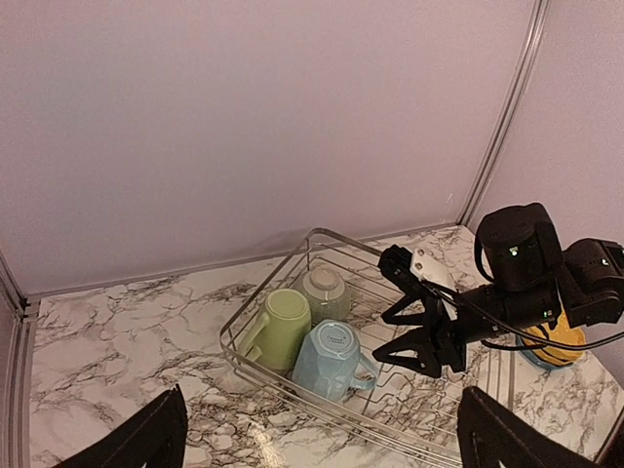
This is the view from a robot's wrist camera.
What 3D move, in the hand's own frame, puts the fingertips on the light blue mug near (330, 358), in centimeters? Right by 1 cm, down by 19 cm, forward by 21 cm
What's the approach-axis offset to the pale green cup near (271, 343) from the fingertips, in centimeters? About 27 cm
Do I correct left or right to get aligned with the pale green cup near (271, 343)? Left
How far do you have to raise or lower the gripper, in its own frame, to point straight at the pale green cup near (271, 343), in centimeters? Down by 22 cm
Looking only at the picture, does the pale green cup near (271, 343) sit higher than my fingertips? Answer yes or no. Yes
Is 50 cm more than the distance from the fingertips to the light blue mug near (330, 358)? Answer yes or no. Yes
